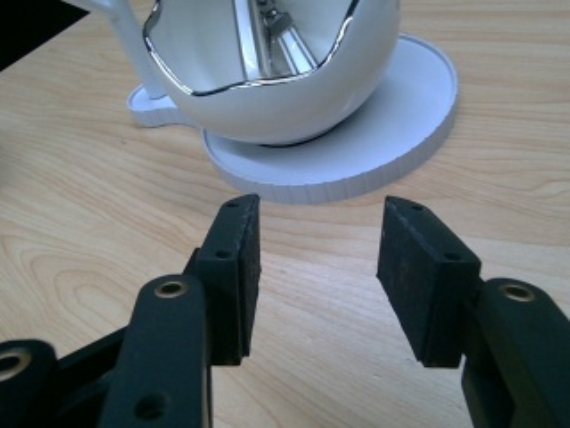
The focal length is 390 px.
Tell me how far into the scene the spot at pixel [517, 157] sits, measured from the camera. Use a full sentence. The distance from the camera to the spot at pixel [517, 157] is 7.8 inches.
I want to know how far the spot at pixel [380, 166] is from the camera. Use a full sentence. The distance from the camera to the spot at pixel [380, 166] is 7.9 inches.
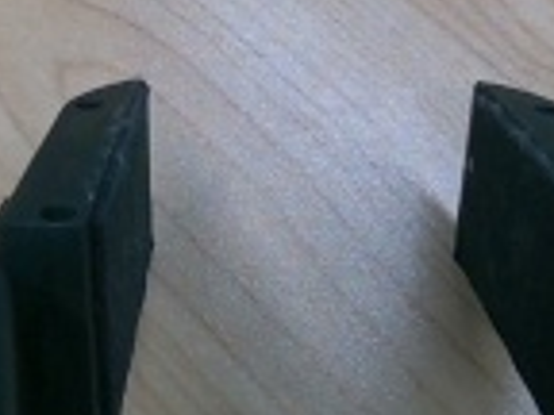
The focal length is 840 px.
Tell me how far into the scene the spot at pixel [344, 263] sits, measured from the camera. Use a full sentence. The distance from the camera to the spot at pixel [344, 263] is 4.3 inches.
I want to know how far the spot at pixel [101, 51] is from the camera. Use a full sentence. The distance from the camera to the spot at pixel [101, 51] is 4.8 inches.
